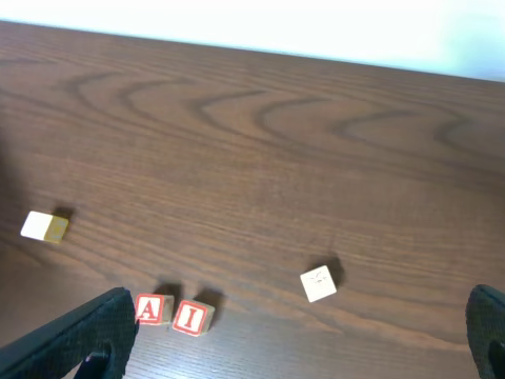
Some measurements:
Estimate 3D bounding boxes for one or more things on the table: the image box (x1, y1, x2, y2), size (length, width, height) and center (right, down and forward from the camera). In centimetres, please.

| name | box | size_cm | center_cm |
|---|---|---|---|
| white cube | [21, 212, 68, 243] | [3.6, 3.2, 3.1] | [-25.3, 4.8, 45.5] |

